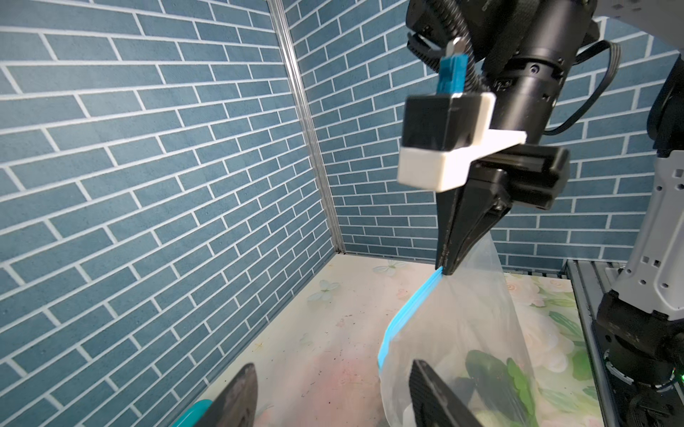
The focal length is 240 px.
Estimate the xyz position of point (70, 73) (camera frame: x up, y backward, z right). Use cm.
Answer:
(25.8, -40.9, -44.6)

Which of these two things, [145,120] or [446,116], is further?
[145,120]

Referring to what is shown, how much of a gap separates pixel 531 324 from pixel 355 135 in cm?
66.8

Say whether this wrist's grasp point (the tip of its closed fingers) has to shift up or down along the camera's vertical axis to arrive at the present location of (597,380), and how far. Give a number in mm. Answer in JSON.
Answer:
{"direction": "down", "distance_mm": 179}

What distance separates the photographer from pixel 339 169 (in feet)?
2.94

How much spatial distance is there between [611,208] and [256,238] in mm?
892

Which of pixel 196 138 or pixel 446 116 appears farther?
pixel 196 138

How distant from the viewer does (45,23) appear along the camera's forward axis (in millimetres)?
386

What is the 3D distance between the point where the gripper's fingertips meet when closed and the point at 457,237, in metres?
0.13

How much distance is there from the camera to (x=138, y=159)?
0.49m

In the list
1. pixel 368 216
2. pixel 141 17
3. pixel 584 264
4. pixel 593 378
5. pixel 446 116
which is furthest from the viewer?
pixel 368 216

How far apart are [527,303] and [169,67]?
0.95 m

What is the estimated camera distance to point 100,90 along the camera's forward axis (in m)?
0.44

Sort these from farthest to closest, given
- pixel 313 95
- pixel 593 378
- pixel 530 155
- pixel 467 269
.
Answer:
pixel 313 95 → pixel 593 378 → pixel 467 269 → pixel 530 155

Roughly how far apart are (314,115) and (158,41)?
0.46 meters

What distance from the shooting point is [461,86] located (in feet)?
0.37

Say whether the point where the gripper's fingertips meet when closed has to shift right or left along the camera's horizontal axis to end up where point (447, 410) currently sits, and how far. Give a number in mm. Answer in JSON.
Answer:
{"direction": "right", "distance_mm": 33}

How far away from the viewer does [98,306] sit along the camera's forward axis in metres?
0.45

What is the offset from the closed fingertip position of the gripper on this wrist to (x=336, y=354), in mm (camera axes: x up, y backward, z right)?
(-223, -485, 11)

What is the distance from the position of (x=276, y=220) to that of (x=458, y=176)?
71.9cm

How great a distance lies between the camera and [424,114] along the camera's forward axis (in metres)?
0.11

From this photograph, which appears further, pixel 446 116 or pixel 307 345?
pixel 307 345

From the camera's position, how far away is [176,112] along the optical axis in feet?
1.77

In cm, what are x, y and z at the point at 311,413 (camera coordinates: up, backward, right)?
(-33.4, -47.6, -4.2)

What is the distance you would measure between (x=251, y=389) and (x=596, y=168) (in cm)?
78.4

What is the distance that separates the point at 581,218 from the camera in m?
0.58

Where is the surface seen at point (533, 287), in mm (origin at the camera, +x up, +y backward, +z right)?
(-125, -595, 499)
